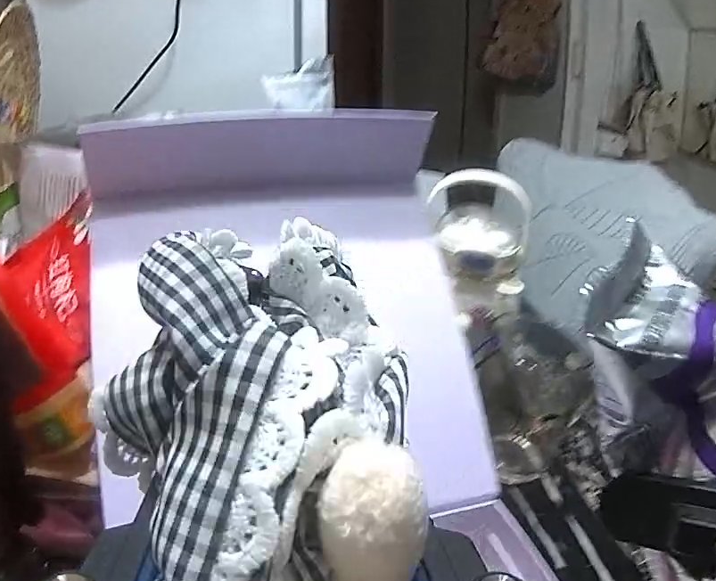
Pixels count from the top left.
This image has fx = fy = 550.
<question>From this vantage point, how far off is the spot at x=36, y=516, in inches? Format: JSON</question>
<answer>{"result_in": 10.7}</answer>
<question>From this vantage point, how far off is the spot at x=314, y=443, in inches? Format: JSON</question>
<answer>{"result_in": 3.0}</answer>
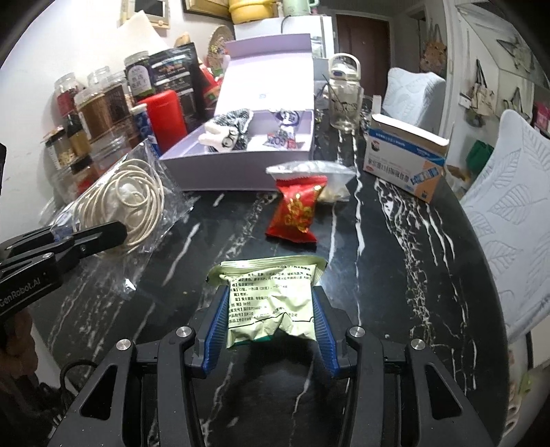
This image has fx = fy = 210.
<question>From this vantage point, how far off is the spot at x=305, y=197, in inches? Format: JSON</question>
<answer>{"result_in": 7.6}</answer>
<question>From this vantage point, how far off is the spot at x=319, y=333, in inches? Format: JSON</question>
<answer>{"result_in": 3.6}</answer>
